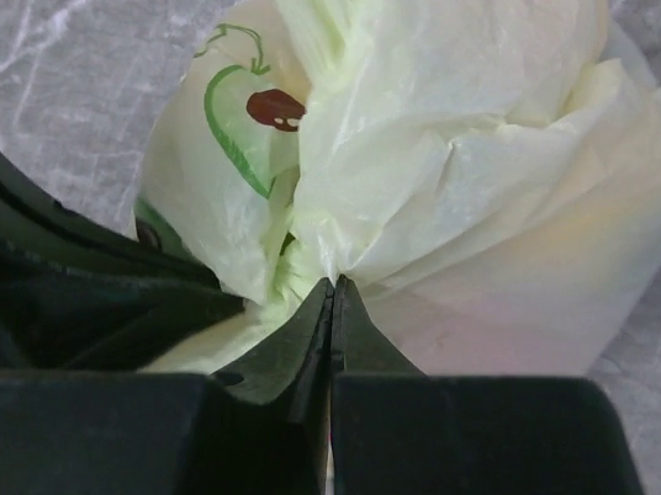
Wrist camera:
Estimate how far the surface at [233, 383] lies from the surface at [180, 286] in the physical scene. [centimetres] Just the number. 12.3
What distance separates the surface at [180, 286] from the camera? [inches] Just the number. 7.4
